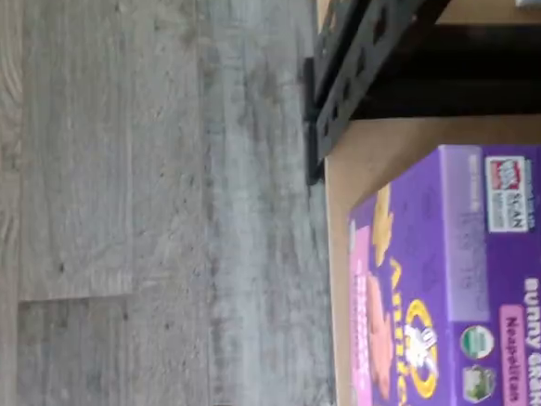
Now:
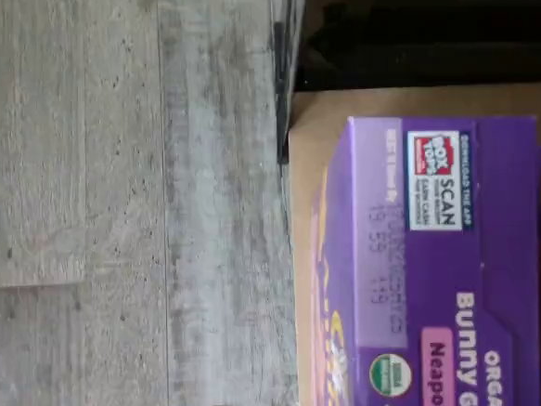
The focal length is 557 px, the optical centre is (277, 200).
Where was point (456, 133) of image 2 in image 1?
[522, 158]
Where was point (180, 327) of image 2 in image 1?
[219, 335]
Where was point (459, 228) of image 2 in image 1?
[526, 230]
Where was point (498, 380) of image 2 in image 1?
out of view
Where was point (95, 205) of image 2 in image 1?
[141, 223]
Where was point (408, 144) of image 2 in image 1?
[486, 166]
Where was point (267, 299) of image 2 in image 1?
[298, 308]
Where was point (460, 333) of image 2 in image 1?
[528, 310]
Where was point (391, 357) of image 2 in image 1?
[477, 328]
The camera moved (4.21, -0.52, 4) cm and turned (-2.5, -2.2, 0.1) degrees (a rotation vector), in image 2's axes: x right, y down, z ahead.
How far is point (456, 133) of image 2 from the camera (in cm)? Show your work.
Same point in image 1: (522, 158)
Lens distortion: small
Corrected for the turn = (522, 158) rotated by (2.5, 2.2, -0.1) degrees = (549, 132)
Shift in x = 549 - 456 = 93 px
Pixels from centre = 549 - 277 = 272 px
Depth = (focal length * move right - pixels from centre * move ahead) / shift = (557 * 4.21 - 272 * 4) / 93 = (2344.97 - 1088) / 93 = 1256.97 / 93 = 13.5 cm
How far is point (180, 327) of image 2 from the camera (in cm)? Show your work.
Same point in image 1: (219, 335)
Lens distortion: small
Corrected for the turn = (219, 335) rotated by (2.5, 2.2, -0.1) degrees = (241, 309)
Shift in x = 241 - 180 = 61 px
Pixels from centre = 241 - 277 = -36 px
Depth = (focal length * move right - pixels from centre * move ahead) / shift = (557 * 4.21 - (-36) * 4) / 61 = (2344.97 - (-144)) / 61 = 2488.97 / 61 = 40.8 cm
